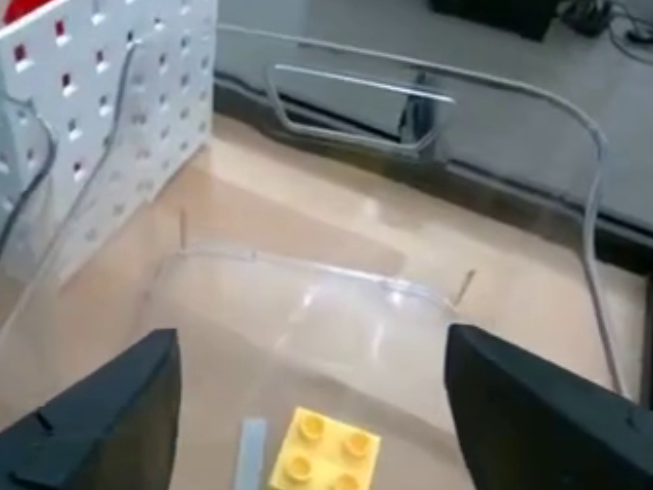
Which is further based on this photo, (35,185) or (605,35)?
(605,35)

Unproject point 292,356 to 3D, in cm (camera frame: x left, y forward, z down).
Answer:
(1.5, 27.1, 4.8)

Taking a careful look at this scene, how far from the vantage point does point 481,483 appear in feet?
0.31

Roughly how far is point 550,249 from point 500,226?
2.8 cm

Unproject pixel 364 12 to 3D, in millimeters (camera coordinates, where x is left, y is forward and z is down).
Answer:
(-139, 2459, -884)

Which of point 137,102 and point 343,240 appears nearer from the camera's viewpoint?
point 137,102

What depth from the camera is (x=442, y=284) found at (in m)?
0.32

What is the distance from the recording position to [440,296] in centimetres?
31.1

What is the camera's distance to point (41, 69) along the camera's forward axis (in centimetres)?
20.4

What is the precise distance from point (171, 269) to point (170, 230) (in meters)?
0.03

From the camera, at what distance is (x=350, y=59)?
85.41 inches

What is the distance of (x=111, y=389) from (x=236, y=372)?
0.607ft

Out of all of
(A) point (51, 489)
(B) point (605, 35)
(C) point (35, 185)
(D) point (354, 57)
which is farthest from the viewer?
(B) point (605, 35)

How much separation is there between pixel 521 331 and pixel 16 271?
0.23m

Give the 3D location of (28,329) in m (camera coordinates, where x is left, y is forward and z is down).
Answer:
(0.126, 0.256, 0.036)

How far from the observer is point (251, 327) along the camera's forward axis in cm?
27.8

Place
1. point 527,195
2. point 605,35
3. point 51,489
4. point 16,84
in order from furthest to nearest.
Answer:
point 605,35 > point 527,195 > point 16,84 > point 51,489

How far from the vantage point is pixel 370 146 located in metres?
0.38

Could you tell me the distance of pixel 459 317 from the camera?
304 millimetres

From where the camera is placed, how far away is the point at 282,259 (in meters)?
0.31

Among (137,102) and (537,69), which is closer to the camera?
(137,102)

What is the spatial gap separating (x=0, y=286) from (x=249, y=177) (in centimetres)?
14.2

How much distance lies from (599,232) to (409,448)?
6.69 inches
